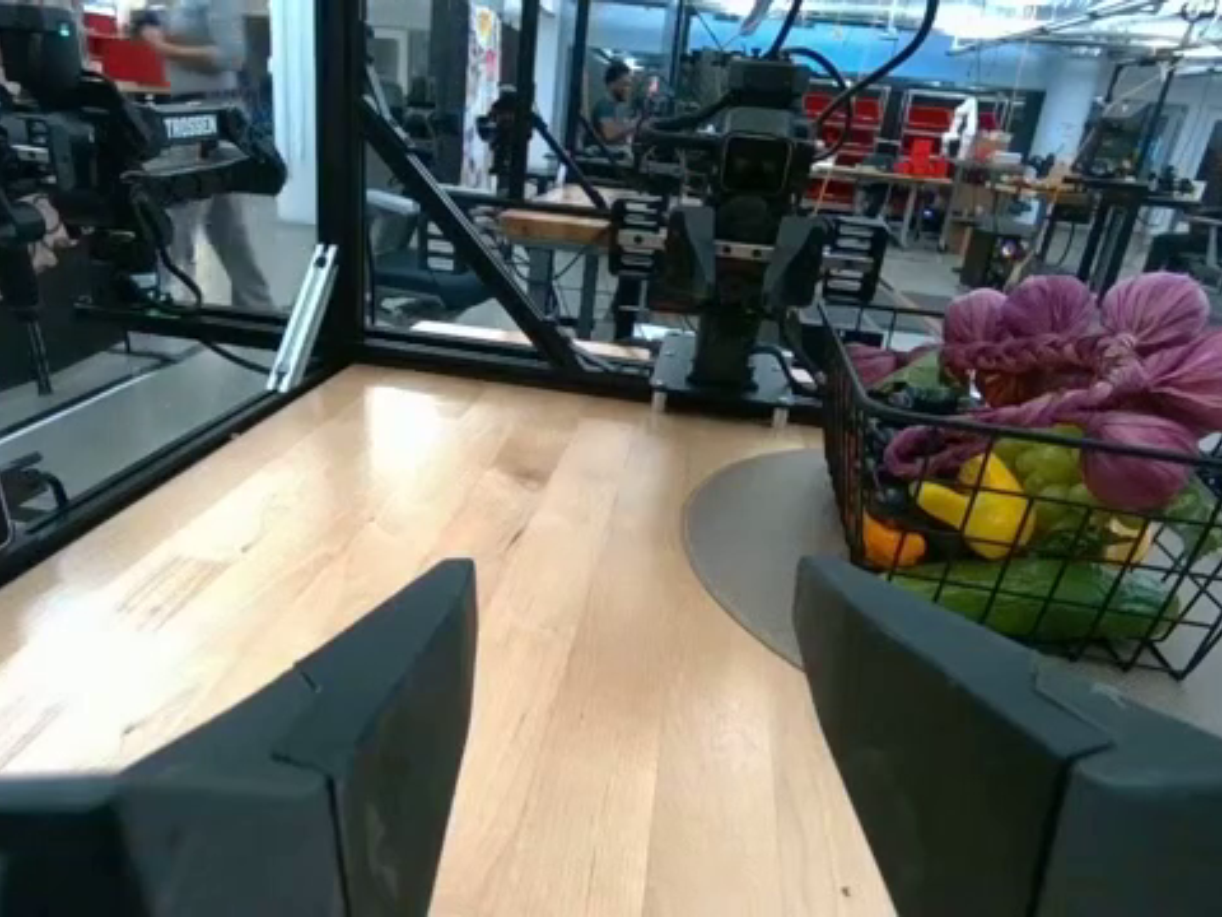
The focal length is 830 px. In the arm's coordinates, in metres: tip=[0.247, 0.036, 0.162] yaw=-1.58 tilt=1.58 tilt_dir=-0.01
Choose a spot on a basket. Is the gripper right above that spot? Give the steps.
Basket: pixel (1118, 587)
Where the gripper would land: below the image
Offset right in the image ≈ 0.274 m
Offset up in the image ≈ 0.271 m
Image right, in the arm's axes = (cos(yaw), sin(yaw)) = (cos(-1.58), sin(-1.58)) = (-0.009, -1.000)
Image up, in the arm's axes = (-sin(yaw), cos(yaw)) = (1.000, -0.009)
Move = offset right × image right + offset up × image up = 0.274 × (-0.009, -1.000) + 0.271 × (1.000, -0.009) = (0.269, -0.276) m
Goal = tip + move = (0.247, 0.036) + (0.269, -0.276) = (0.516, -0.240) m
Distance to move = √(0.269² + (-0.276)²) = 0.385 m
Lined up (within 0.02 m)? 0.385 ≥ 0.02, so no
